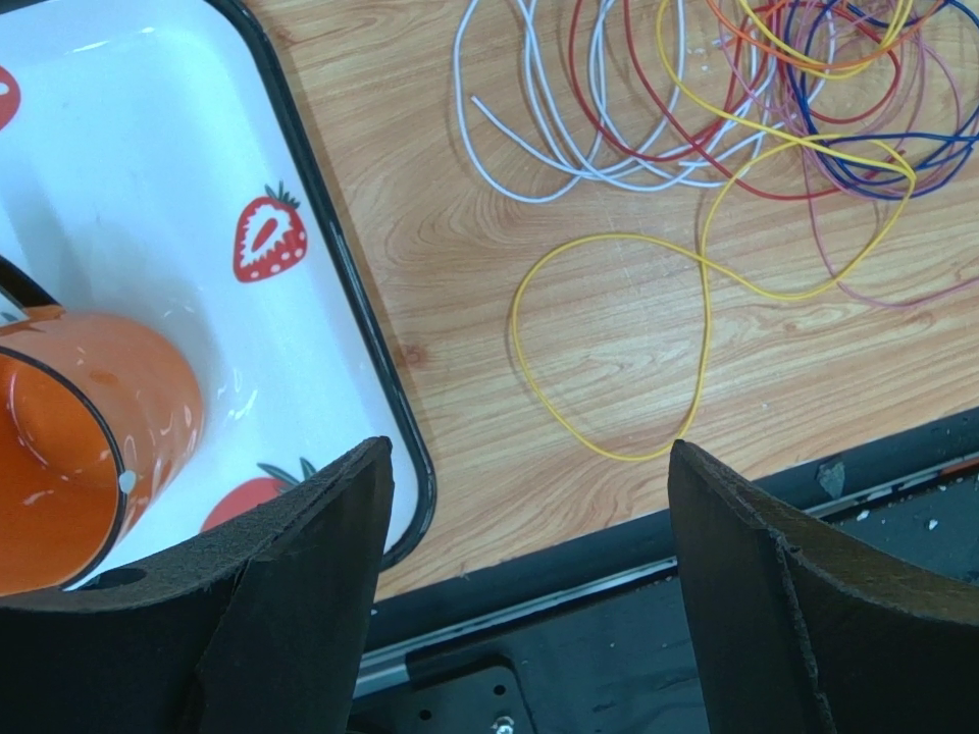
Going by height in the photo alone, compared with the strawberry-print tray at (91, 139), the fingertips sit lower.
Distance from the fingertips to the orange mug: 0.246 m.
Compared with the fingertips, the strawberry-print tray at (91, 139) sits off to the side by 0.179 m left.
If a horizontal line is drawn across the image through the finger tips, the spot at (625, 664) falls below it.
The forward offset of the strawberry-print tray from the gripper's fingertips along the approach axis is 0.159 m.
